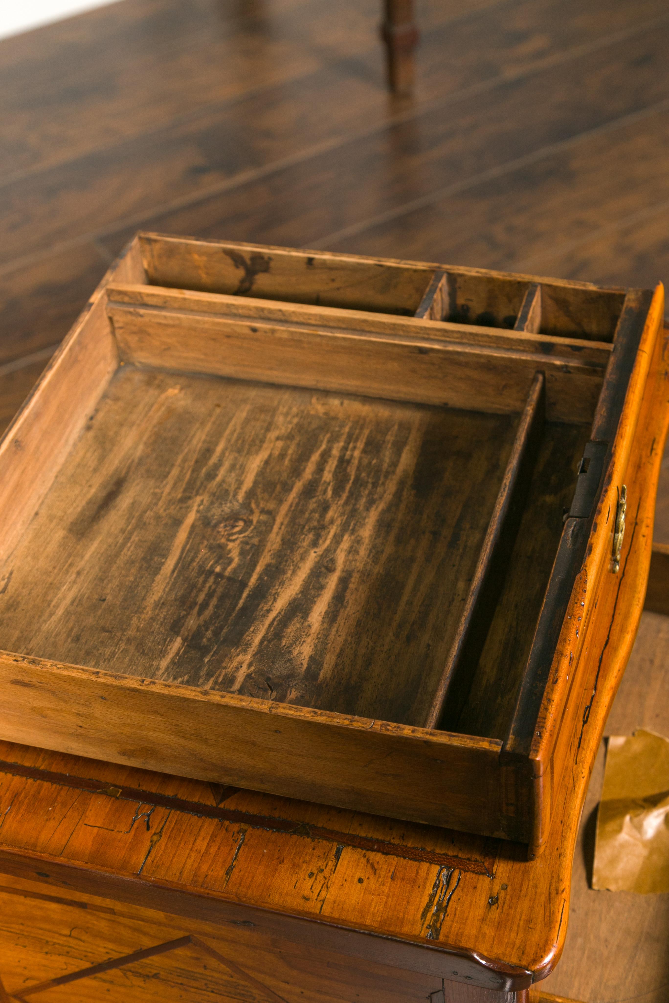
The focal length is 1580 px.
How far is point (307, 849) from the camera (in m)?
0.854
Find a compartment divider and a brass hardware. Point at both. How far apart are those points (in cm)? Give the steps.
Compartment divider: pixel (490, 565), depth ~ 91.2 cm
Brass hardware: pixel (619, 528), depth ~ 90.0 cm
Offset across the image ~ 7.5 cm
Depth offset = 91.2 - 90.0 = 1.2 cm
Total distance = sqrt(offset across the image**2 + depth offset**2) = sqrt(7.5**2 + 1.2**2) = 7.6 cm
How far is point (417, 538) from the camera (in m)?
0.969
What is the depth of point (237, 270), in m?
1.081
